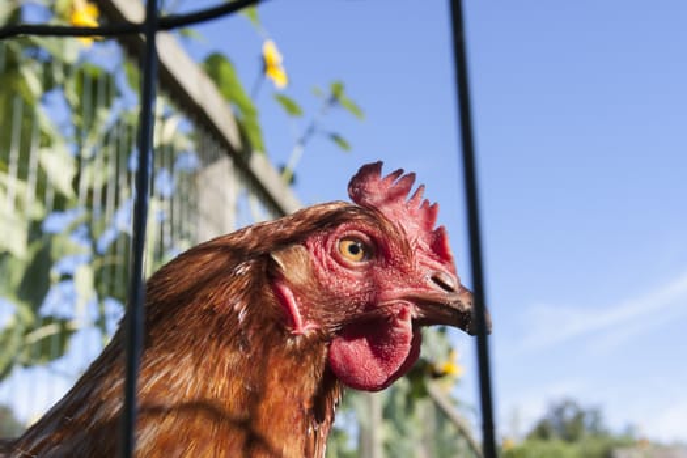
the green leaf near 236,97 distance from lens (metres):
1.277
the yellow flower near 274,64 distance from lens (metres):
1.465
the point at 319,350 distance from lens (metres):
0.766
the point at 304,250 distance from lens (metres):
0.778
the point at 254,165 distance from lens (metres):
1.301
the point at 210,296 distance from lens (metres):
0.727
